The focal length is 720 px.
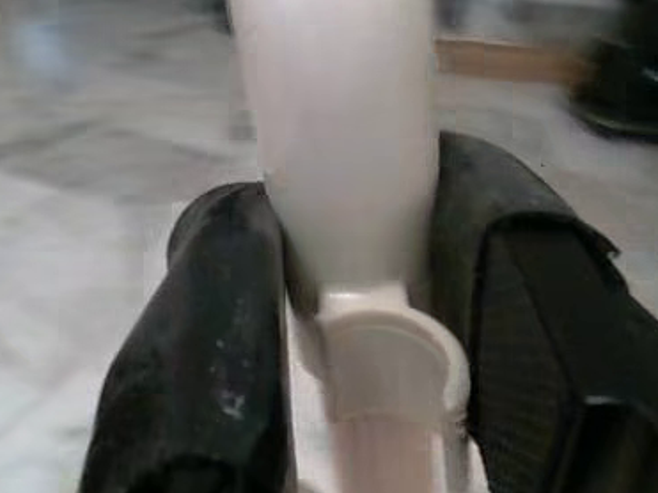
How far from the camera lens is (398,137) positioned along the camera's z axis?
7.6 centimetres

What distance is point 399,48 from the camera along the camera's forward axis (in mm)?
73

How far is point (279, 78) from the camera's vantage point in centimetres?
7.4

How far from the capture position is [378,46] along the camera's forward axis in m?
0.072

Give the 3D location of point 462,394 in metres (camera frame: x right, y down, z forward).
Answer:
(0.013, 0.015, 0.074)

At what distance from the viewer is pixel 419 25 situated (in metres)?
0.074

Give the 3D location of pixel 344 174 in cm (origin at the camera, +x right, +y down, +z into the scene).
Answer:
(0.2, -0.8, 7.7)

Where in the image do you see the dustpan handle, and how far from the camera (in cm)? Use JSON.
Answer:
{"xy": [330, 48], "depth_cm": 7.1}

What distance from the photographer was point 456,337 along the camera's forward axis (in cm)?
7.6

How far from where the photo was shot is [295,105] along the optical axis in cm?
7.4

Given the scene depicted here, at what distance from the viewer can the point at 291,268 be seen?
0.280 ft
